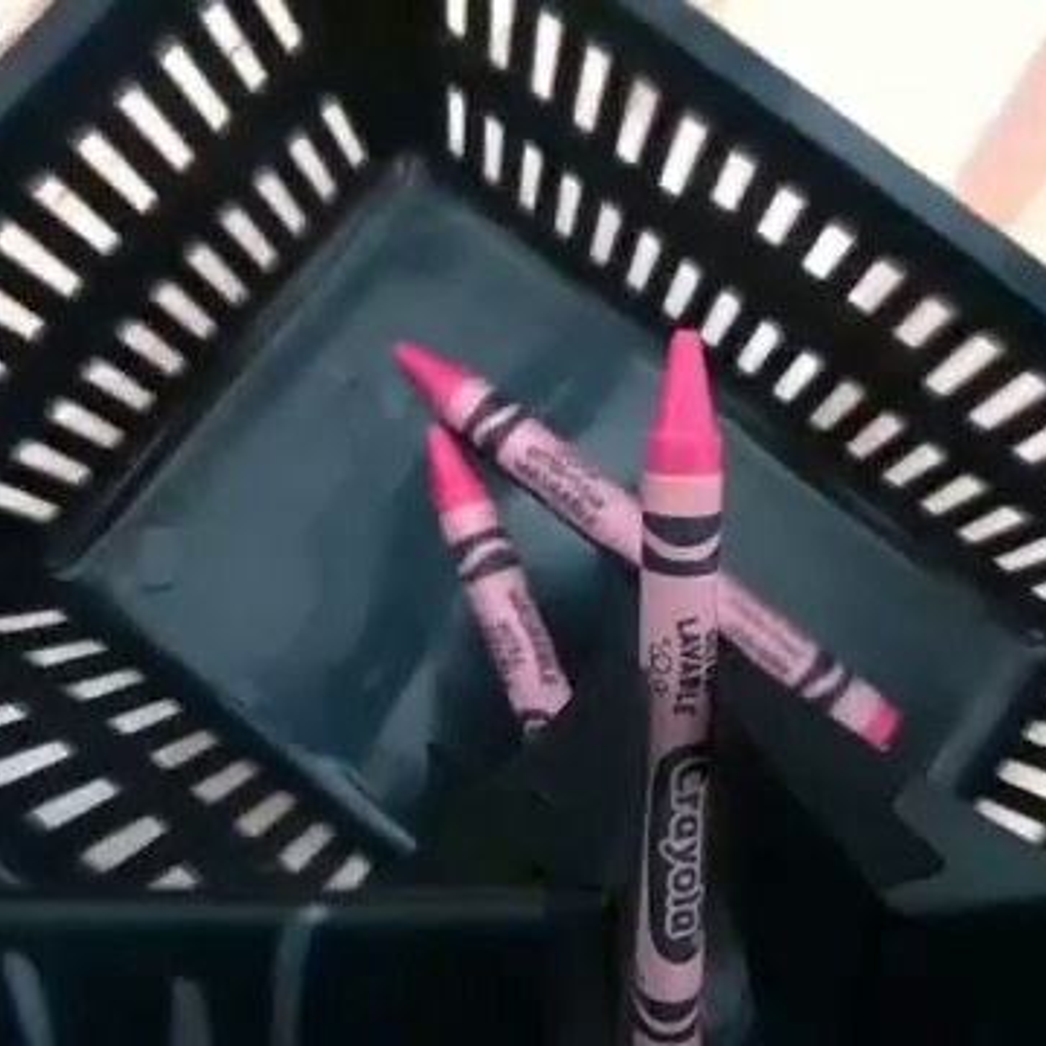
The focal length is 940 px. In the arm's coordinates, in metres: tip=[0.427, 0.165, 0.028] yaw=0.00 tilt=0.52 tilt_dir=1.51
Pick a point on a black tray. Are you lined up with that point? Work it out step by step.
Black tray: at (111, 323)
Going straight down, the gripper lands at: (657, 687)
Gap right in the image ≈ -0.074 m
Gap up in the image ≈ 0.046 m
Image right, in the arm's axes = (cos(yaw), sin(yaw)) = (cos(0.00), sin(0.00)) = (1.000, 0.000)
Image up, in the arm's axes = (-sin(yaw), cos(yaw)) = (0.000, 1.000)
Move = gap right × image right + gap up × image up = -0.074 × (1.000, 0.000) + 0.046 × (0.000, 1.000) = (-0.074, 0.046) m
New position = tip + move = (0.427, 0.165) + (-0.074, 0.046) = (0.353, 0.211) m
Length of the move = √((-0.074)² + 0.046²) = 0.087 m
Lined up (within 0.02 m)? 0.087 ≥ 0.02, so no
